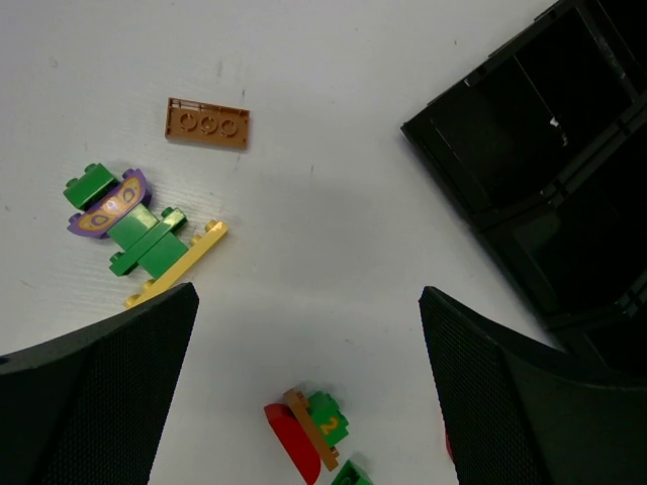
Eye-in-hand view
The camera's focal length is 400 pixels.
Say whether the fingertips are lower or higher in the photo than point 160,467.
higher
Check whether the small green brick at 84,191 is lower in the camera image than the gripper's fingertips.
no
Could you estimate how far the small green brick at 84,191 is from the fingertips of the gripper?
approx. 0.201 meters
